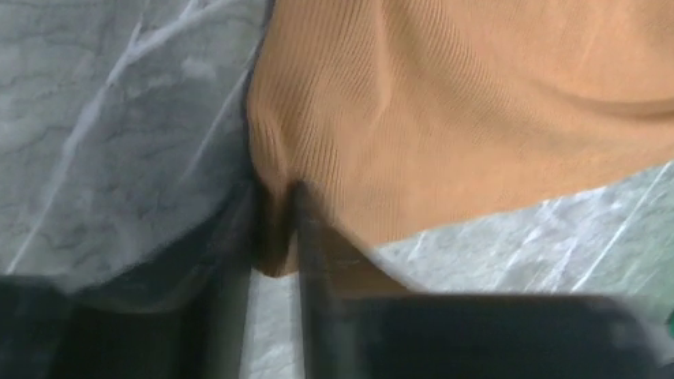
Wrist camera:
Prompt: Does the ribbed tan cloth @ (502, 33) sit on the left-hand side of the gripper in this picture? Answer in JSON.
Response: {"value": false}

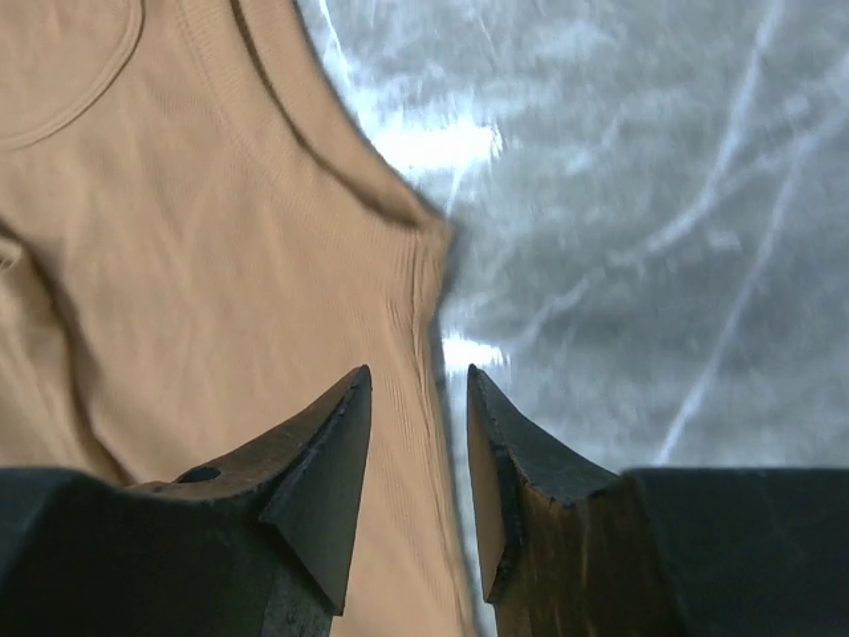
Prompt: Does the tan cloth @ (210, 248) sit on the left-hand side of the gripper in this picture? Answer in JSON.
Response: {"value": true}

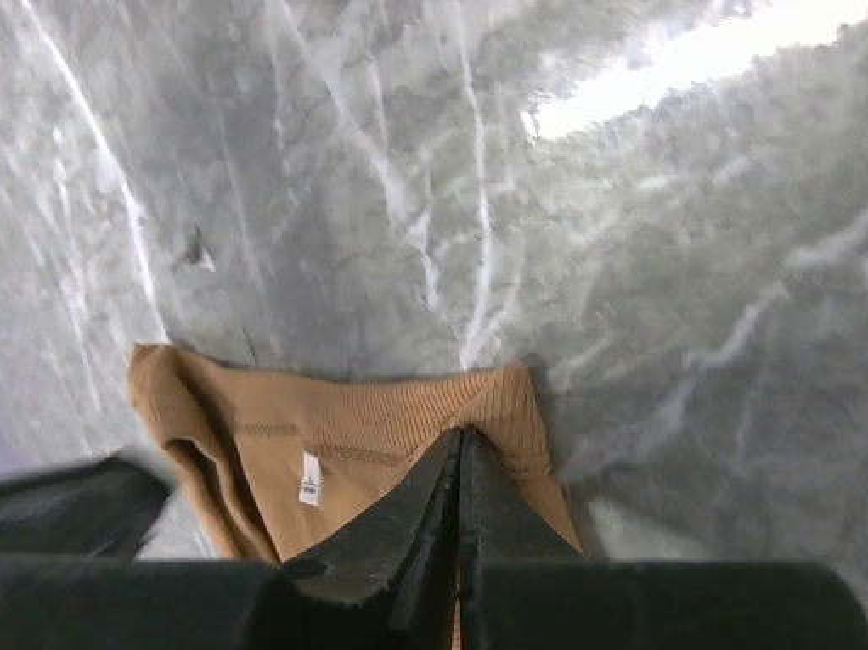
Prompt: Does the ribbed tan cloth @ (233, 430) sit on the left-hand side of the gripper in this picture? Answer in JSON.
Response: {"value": true}

